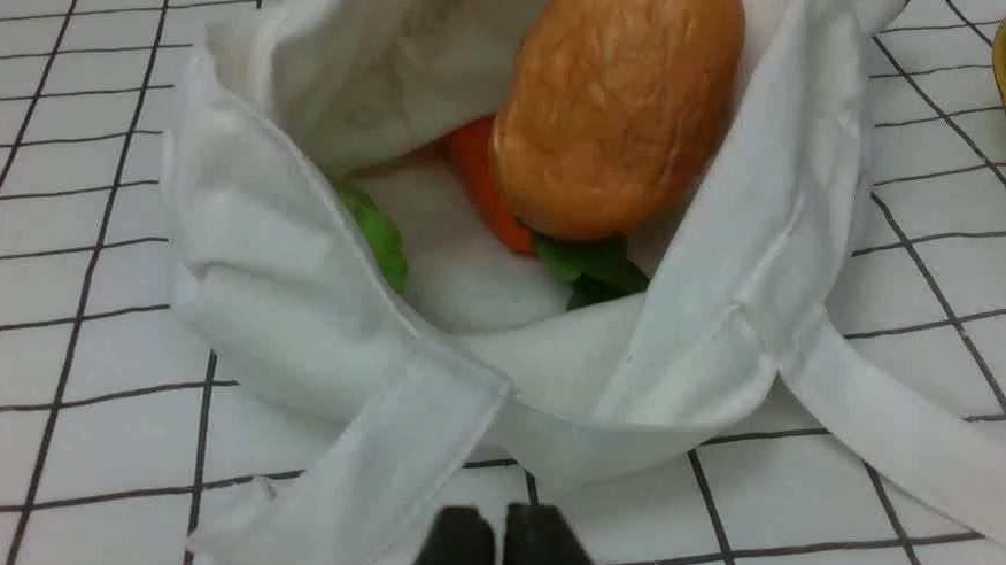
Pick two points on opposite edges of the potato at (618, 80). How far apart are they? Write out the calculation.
True size ≈ 6.3 cm
Edge pixels: (525, 42), (728, 126)
Size in pixels = sqrt((728 - 525)^2 + (126 - 42)^2) = 220 px
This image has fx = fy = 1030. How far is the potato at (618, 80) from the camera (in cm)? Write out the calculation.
Distance = focal length * true size / size in pixels = 1030 * 6.3 / 220 = 29.5 cm
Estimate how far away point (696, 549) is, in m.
0.278
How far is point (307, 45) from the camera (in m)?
0.268
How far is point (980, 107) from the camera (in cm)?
43.3
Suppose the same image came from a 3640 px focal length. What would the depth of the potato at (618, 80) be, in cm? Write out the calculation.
Distance = focal length * true size / size in pixels = 3640 * 6.3 / 220 = 104.2 cm
